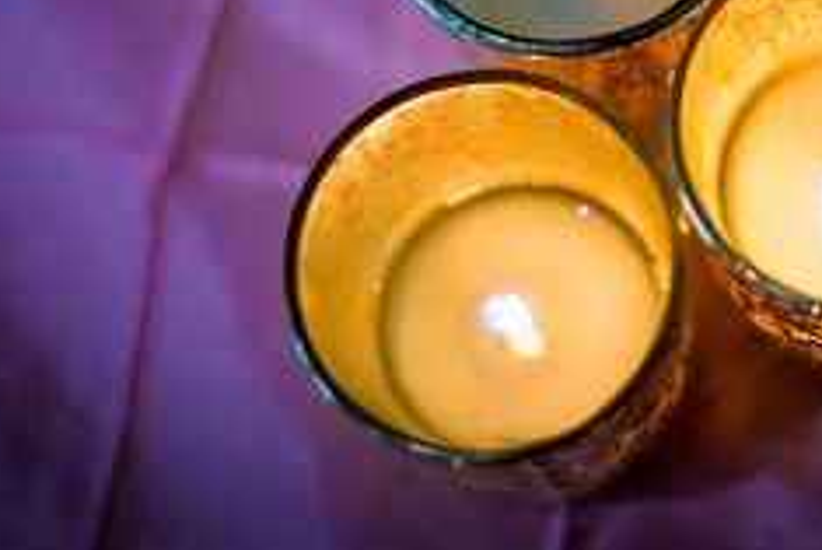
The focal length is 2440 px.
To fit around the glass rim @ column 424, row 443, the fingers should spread 7 centimeters.
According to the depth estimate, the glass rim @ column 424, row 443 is 40 centimeters from the camera.
